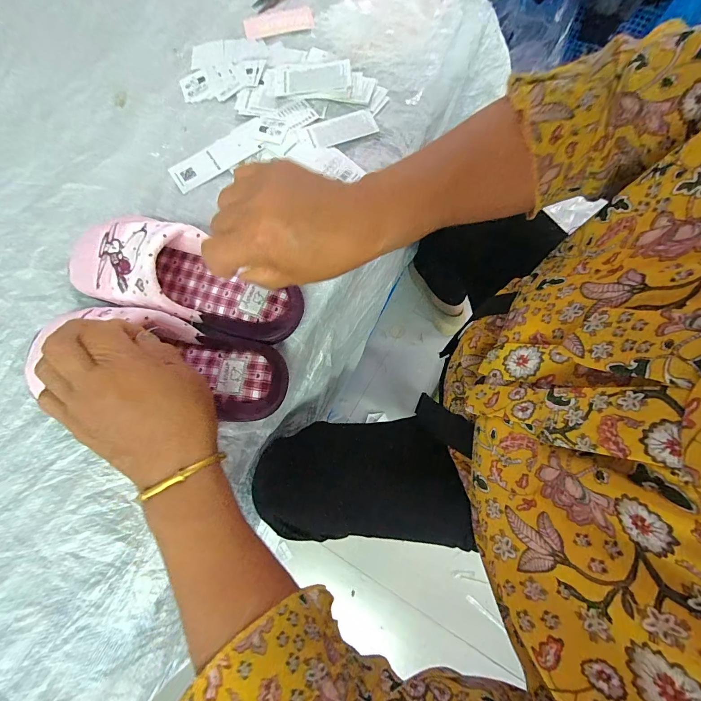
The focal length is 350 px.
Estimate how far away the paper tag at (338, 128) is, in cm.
43.0
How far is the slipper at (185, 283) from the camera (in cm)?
34.0
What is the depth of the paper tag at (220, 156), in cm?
42.7
